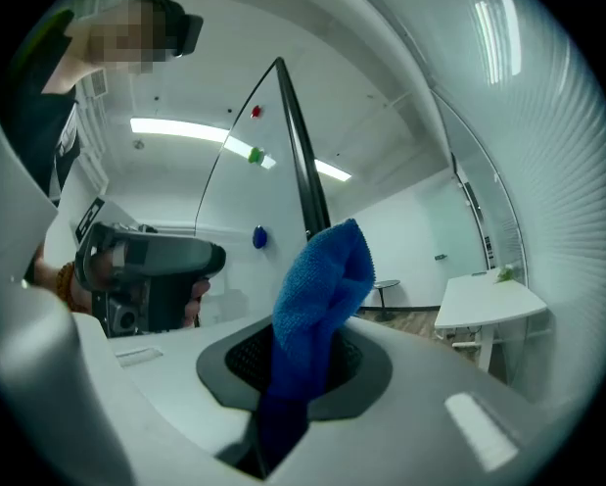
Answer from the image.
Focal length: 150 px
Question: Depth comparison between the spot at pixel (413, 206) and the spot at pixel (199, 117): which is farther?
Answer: the spot at pixel (413, 206)

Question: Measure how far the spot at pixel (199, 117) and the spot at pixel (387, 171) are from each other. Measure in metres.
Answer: 3.21 m

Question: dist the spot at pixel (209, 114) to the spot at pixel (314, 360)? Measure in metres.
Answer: 2.27 m

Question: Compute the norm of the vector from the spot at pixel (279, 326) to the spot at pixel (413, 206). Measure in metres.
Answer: 3.00 m

